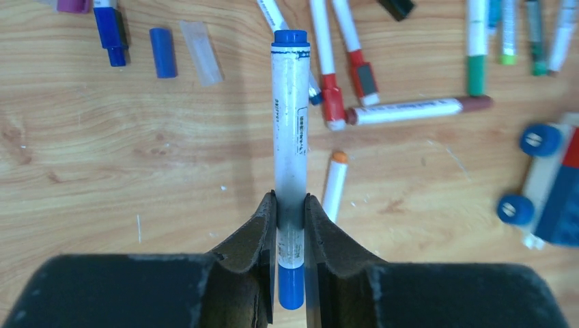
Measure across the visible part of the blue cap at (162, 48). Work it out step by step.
True size ≈ 3.0 cm
Opposite edges: (159, 28), (167, 77)
Apparent size = √((167 − 159)² + (77 − 28)²) = 50 px
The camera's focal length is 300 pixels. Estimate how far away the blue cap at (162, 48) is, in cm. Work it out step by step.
Distance = focal length × true size / apparent size = 300 × 3.0 / 50 = 18.0 cm
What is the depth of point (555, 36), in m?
0.238
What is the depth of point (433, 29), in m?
0.223
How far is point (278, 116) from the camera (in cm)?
12.0
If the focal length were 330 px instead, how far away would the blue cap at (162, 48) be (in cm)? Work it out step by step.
Distance = focal length × true size / apparent size = 330 × 3.0 / 50 = 19.8 cm
